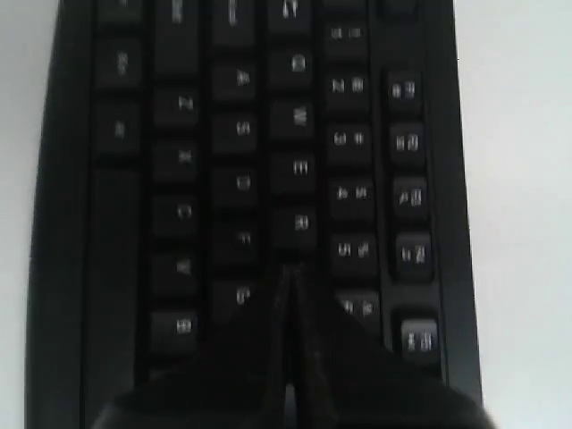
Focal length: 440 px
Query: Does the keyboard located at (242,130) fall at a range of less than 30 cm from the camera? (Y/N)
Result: Y.
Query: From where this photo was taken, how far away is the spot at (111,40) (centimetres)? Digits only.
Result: 15.2
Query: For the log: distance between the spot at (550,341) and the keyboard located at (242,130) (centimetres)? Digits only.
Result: 13.0
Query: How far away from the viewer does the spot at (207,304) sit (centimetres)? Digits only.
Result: 14.2
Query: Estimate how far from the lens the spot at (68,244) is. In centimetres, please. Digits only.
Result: 14.6
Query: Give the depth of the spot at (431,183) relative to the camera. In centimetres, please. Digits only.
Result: 14.8
